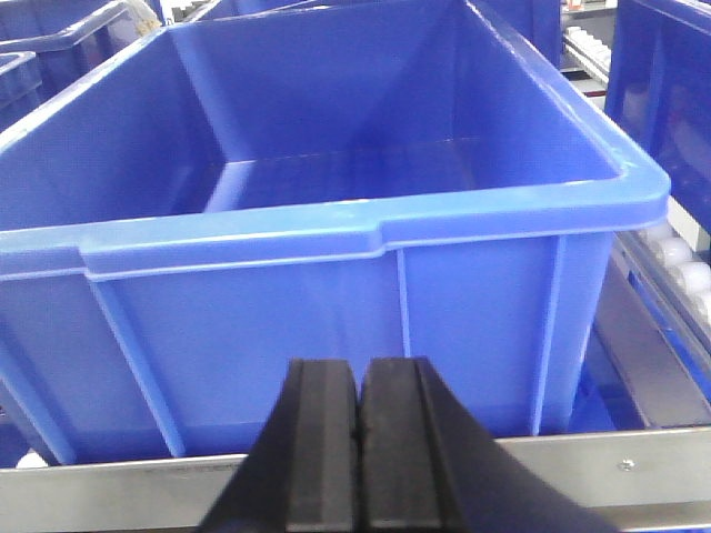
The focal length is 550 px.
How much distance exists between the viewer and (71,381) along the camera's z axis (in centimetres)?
28.0

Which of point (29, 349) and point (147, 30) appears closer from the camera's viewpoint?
point (29, 349)

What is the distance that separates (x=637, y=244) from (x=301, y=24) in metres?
0.408

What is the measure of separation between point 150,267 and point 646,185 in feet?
0.658

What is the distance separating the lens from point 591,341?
1.204 feet

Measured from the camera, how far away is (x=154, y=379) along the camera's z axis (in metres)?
0.278

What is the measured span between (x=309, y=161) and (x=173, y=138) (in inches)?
6.28

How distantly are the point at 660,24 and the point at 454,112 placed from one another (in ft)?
0.716

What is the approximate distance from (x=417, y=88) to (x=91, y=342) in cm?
48.0

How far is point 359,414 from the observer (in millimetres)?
92

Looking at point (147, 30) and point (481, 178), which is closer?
point (481, 178)

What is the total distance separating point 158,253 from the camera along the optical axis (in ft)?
0.735

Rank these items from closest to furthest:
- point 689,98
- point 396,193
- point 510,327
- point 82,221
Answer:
point 510,327 < point 82,221 < point 689,98 < point 396,193

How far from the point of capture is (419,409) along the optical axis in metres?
0.093

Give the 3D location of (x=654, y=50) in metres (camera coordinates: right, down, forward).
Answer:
(0.275, -0.182, 0.508)

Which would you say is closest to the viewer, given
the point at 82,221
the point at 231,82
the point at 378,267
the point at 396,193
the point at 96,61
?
the point at 378,267

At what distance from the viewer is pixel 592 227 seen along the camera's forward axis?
8.52 inches

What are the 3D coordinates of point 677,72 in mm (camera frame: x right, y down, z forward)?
(274, -150, 472)

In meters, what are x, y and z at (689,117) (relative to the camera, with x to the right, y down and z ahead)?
(0.278, -0.109, 0.461)

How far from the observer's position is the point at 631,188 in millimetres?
216

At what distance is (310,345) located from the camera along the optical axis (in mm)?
264

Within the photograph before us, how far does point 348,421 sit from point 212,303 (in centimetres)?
17.2

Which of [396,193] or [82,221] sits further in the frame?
[396,193]
